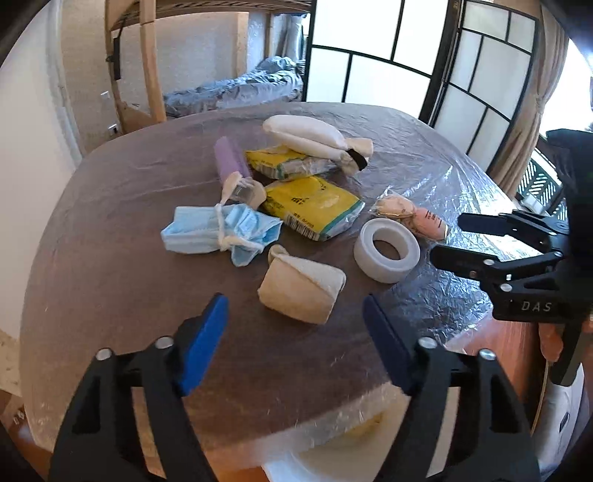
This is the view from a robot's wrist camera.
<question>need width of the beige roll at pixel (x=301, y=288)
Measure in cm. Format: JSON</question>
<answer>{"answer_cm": 3.8}</answer>
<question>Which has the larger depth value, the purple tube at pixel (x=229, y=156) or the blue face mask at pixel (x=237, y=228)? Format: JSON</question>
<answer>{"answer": "purple tube"}</answer>
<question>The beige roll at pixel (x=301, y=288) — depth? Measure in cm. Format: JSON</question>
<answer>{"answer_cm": 11.3}</answer>
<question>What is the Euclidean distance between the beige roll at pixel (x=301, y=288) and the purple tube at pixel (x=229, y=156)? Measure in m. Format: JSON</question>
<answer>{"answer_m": 0.139}</answer>
